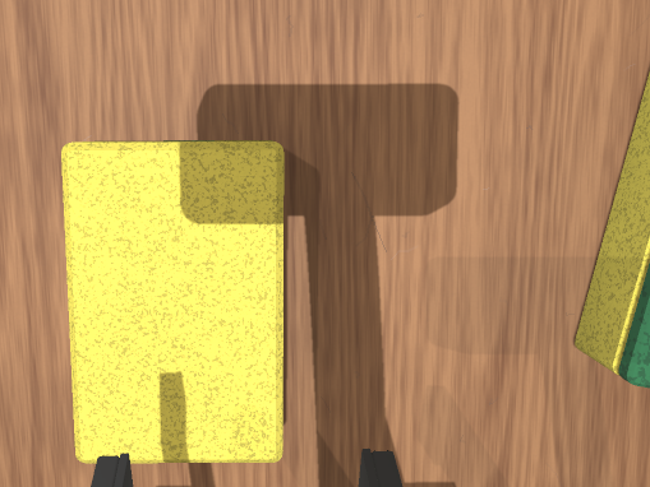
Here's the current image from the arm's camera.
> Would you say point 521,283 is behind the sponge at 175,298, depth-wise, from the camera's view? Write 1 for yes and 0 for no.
1
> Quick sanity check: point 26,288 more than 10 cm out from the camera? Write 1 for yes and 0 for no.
1
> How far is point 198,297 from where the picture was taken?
about 16.7 cm
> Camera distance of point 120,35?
about 18.7 cm
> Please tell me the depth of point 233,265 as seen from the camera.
about 16.6 cm
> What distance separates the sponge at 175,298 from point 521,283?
about 10.9 cm
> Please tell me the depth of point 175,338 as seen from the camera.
about 16.8 cm
